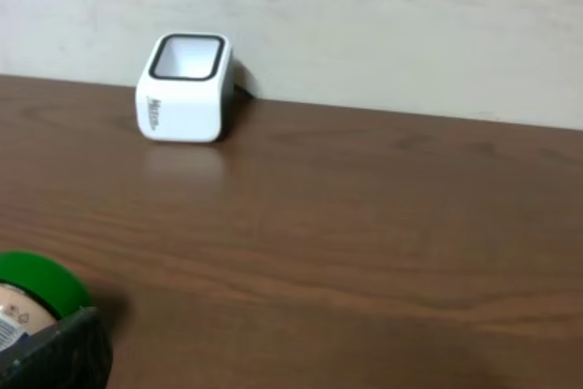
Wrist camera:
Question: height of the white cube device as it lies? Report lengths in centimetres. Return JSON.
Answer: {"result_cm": 8.5}

